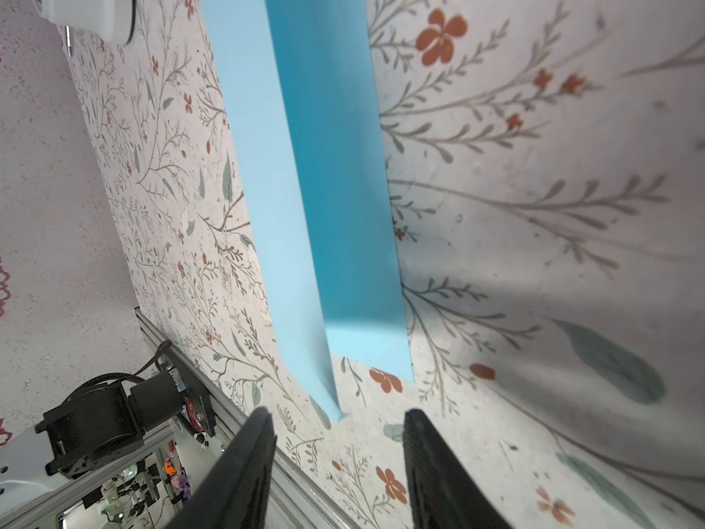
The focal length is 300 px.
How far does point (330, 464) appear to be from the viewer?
0.659ft

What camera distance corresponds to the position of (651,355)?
0.074 m

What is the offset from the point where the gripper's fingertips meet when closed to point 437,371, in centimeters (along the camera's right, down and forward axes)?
(3.8, -0.9, 2.3)

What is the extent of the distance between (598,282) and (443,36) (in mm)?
75

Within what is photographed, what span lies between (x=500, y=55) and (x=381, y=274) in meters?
0.075

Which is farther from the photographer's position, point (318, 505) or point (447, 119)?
point (318, 505)

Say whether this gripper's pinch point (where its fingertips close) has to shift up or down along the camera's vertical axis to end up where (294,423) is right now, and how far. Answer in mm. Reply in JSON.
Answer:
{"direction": "down", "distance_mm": 63}

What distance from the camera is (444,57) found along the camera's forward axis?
0.282ft

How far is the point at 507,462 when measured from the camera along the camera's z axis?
109 mm

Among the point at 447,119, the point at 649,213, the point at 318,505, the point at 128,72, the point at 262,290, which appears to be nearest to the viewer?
the point at 649,213

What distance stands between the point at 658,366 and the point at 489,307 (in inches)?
1.52

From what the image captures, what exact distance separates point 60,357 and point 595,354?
0.825 metres

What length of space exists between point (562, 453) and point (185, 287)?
0.347 metres

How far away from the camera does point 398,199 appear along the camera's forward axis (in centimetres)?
10.9

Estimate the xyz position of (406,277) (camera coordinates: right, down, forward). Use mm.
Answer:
(21, 4, 117)

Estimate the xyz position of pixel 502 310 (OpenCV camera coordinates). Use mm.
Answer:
(47, 13, 95)

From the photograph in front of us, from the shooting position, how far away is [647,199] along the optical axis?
6.7 cm

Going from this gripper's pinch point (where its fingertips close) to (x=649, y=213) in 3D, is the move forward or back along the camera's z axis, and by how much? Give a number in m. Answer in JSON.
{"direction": "back", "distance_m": 0.028}

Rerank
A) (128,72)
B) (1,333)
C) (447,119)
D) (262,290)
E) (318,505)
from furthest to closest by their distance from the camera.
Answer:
(1,333) > (128,72) > (318,505) > (262,290) > (447,119)

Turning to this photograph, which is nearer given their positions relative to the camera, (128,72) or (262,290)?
(262,290)

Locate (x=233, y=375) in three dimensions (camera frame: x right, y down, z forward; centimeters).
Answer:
(-12.0, 10.4, 29.2)

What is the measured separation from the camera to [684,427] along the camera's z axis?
0.074m

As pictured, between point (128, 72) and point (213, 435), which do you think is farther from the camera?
point (213, 435)

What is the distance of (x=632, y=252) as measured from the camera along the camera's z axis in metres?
0.071

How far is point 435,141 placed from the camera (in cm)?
9.5

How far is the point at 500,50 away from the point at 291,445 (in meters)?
0.263

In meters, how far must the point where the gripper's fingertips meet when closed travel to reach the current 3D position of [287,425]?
0.161
